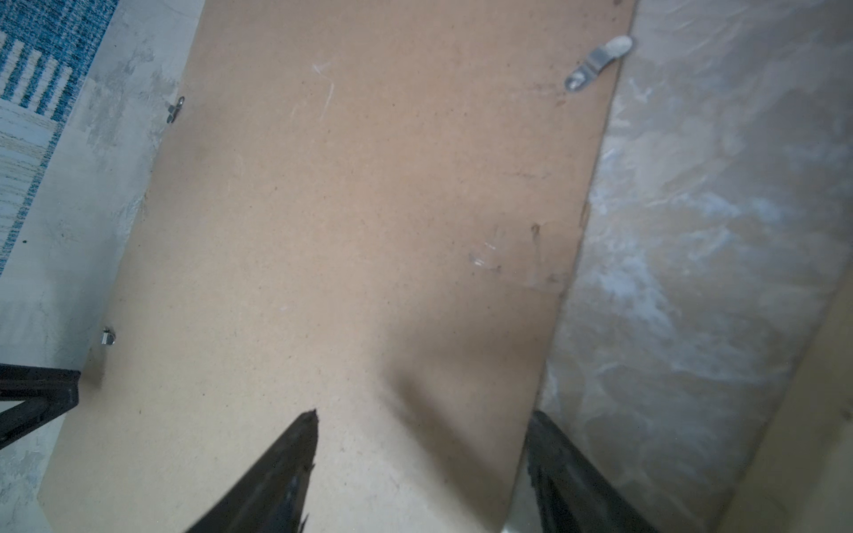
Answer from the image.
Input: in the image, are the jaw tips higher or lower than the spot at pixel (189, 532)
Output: higher
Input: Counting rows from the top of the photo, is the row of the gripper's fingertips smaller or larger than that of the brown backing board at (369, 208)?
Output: larger
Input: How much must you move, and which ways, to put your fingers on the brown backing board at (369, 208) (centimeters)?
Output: 2.3 centimeters left, then 4.6 centimeters up, then 7.5 centimeters forward
